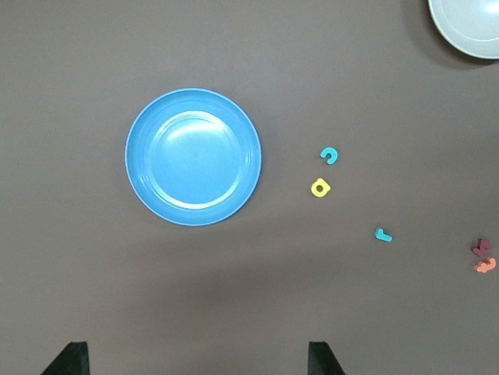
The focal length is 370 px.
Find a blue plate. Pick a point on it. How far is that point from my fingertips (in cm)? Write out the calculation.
Where the fingertips would meet: pixel (199, 350), depth: about 16.4 cm
Blue plate: pixel (193, 145), depth: about 55.4 cm
Forward = object depth - fingertip depth = 55.4 - 16.4 = 39.0 cm
Right of the fingertips: about -3.3 cm
Down from the fingertips: about -15.8 cm
Distance = sqrt(forward^2 + right^2 + down^2) = sqrt(39.0^2 + (-3.3)^2 + (-15.8)^2) = 42.2 cm
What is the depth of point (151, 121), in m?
0.543
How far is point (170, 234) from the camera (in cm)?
58.3
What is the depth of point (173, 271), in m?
0.593
